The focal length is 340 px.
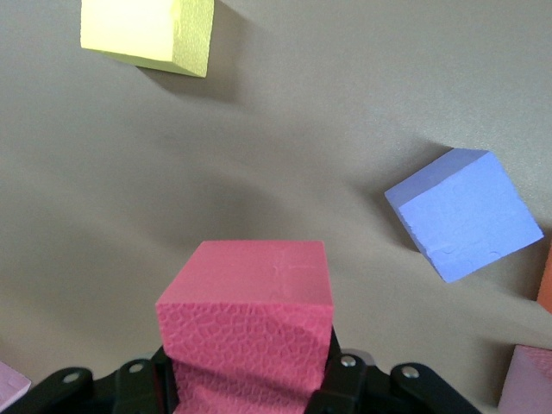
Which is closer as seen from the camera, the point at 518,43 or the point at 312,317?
the point at 312,317

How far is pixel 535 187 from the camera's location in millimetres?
237

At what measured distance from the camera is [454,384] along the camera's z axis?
277 millimetres

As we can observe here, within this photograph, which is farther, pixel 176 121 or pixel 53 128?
pixel 53 128

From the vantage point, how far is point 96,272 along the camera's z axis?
317mm

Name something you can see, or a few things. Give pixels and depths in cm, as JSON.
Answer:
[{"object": "yellow block", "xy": [149, 34], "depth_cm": 20.3}, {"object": "red block", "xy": [250, 332], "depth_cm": 12.2}]

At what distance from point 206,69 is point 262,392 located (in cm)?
22.8

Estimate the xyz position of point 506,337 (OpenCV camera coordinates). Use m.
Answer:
(0.181, 0.102, 0.262)

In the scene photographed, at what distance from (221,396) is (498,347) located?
24.1 cm

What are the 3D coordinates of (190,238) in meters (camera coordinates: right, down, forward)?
(-0.077, 0.026, 0.293)

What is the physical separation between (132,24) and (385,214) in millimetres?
217

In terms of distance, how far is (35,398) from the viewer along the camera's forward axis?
9.7cm

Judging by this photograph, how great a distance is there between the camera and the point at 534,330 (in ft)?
0.843

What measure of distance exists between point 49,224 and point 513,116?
1.311ft

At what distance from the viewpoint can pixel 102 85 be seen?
278 mm

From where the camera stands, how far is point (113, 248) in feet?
1.013

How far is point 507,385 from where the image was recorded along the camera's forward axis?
0.872ft

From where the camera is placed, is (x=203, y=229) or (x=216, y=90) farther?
(x=203, y=229)
